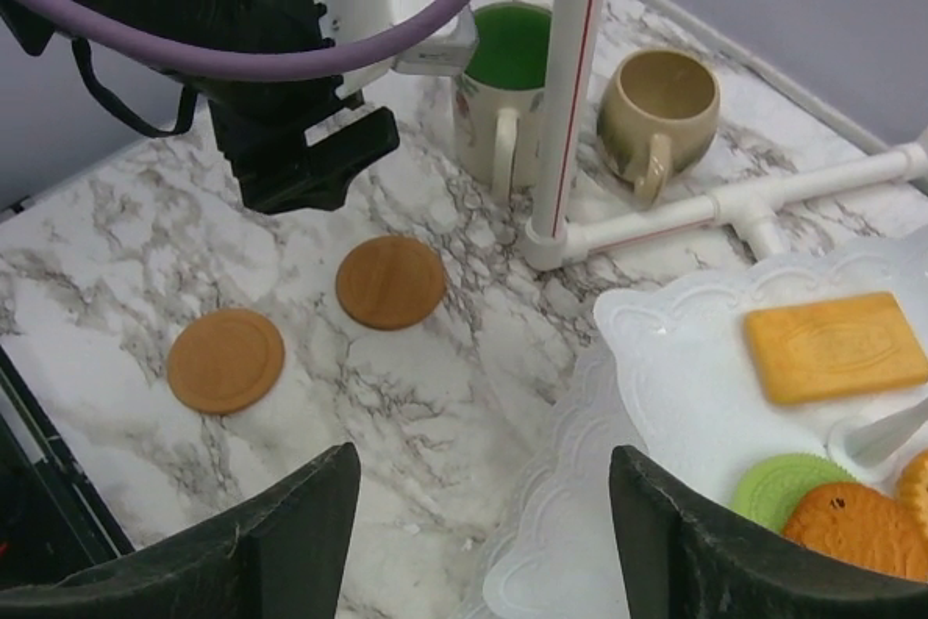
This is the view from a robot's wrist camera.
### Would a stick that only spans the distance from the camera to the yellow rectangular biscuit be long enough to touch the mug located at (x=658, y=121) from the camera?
no

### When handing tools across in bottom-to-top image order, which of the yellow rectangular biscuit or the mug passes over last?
the mug

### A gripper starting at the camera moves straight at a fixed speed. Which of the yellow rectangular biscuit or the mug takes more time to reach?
the mug

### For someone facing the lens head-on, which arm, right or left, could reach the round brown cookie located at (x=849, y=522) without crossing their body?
left

